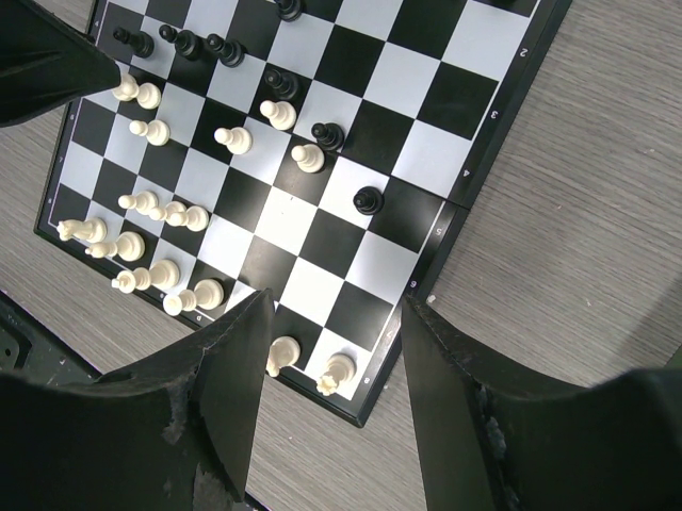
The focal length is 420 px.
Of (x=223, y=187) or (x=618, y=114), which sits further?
(x=223, y=187)

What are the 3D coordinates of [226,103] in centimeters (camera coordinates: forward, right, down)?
(25.0, -7.0, -9.1)

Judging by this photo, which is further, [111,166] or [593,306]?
[111,166]

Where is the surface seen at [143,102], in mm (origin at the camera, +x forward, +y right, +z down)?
(260, -125, -96)

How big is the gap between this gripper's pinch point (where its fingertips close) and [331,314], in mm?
95

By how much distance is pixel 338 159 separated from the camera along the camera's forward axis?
0.233 m

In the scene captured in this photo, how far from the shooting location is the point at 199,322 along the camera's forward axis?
0.887ft

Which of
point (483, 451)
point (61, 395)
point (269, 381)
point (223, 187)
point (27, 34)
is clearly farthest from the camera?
point (269, 381)

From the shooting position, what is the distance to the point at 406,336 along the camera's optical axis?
0.140 meters

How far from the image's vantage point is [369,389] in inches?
9.46

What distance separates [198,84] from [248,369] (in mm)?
203

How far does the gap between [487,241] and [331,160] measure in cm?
9.7

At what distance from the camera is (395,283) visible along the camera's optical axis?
230 mm

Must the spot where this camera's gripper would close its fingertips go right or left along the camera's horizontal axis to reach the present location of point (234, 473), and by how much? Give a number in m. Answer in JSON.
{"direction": "left", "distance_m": 0.024}

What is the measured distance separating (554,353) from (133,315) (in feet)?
0.924

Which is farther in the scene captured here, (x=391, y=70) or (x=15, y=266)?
(x=15, y=266)

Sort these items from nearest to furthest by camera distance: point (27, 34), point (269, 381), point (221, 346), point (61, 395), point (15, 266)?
point (61, 395)
point (221, 346)
point (27, 34)
point (269, 381)
point (15, 266)

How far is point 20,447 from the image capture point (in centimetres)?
4.0

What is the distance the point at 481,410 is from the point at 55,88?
25.3cm

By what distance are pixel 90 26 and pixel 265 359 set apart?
10.69 inches

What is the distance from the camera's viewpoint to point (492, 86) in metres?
0.206

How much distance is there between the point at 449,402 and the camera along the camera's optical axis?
0.085m

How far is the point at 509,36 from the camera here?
0.202 meters

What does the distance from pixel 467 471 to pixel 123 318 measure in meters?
0.301

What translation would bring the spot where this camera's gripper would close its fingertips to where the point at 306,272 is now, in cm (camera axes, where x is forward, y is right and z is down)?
(9.5, -1.8, -0.8)

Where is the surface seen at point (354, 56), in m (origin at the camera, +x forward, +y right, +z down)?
(0.225, 0.006, -0.107)

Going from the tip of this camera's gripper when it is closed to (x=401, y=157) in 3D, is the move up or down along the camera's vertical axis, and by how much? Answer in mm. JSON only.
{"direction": "up", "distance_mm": 70}
